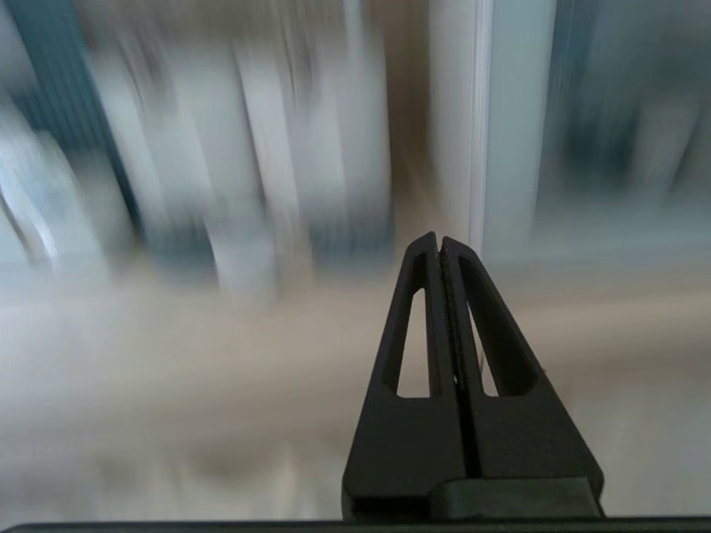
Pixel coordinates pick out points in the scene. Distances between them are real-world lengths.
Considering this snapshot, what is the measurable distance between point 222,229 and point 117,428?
0.801 feet

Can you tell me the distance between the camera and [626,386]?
53.3 centimetres

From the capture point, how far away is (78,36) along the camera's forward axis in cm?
69.8

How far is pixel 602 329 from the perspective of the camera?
485mm

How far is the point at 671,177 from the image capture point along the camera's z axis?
1.679 ft

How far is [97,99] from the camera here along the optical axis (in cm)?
73.5

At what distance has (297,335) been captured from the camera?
1.711 feet

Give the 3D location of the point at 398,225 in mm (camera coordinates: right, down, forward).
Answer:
(64, -59, 698)

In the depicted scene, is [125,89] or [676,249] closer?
[676,249]

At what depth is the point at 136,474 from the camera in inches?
29.44

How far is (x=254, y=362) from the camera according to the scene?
0.494 meters

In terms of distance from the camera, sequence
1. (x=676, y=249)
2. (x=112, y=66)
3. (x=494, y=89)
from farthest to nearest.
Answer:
(x=112, y=66), (x=676, y=249), (x=494, y=89)

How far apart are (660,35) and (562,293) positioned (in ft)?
0.906

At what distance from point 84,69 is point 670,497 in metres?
1.119

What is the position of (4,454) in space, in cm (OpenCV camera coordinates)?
(-34.7, 18.7, 50.9)

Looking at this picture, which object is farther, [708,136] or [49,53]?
[49,53]

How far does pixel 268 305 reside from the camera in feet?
1.888

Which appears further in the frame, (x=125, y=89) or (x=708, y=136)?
(x=125, y=89)

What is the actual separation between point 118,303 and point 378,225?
1.084 ft

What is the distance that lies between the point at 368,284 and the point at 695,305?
371mm

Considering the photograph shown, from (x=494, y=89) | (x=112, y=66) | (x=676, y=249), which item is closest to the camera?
(x=494, y=89)

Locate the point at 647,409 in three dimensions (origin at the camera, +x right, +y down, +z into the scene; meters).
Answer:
(0.452, 0.222, 0.707)

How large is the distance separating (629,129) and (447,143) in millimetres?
224
